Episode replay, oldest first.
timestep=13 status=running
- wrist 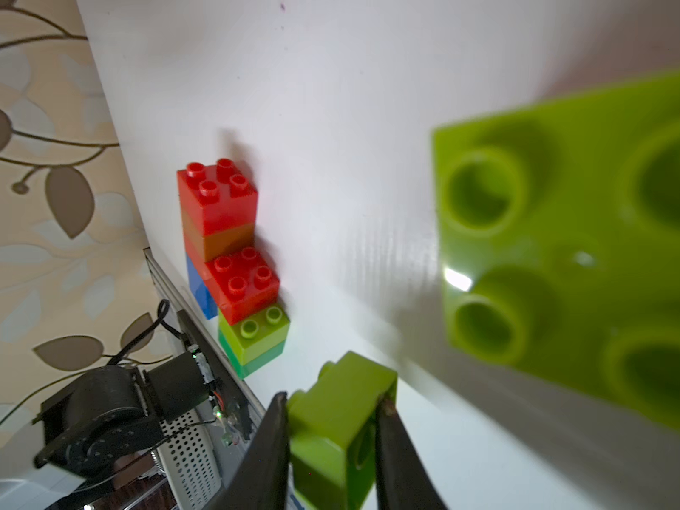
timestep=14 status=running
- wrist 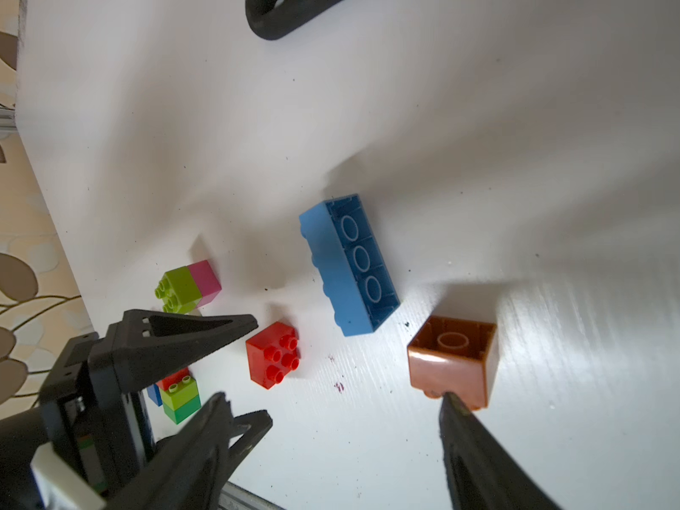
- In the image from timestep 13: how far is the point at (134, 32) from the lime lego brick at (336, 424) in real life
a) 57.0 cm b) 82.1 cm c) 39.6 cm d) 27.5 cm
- d
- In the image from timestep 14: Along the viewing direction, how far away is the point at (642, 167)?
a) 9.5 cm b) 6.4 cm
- a
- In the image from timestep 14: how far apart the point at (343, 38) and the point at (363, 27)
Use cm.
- 1.1 cm
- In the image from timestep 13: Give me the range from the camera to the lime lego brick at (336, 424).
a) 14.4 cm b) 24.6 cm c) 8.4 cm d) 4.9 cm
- c
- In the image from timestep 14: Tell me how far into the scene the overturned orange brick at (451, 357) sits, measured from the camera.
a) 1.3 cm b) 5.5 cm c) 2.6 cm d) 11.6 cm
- d
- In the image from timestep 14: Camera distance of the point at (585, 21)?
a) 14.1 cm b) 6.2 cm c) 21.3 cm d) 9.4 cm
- d
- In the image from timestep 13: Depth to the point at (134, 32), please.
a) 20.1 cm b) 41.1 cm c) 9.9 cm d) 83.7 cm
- a
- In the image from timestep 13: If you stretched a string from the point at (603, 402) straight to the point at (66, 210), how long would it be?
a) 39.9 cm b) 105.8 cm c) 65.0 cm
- c
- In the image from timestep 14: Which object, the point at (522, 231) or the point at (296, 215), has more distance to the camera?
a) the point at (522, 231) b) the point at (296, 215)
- b
